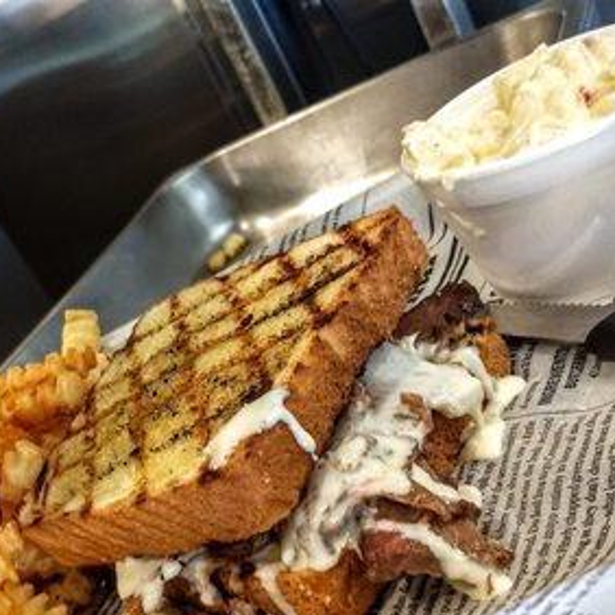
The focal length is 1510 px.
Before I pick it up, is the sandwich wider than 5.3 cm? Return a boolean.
True

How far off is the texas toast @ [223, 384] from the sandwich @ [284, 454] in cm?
4.1 cm

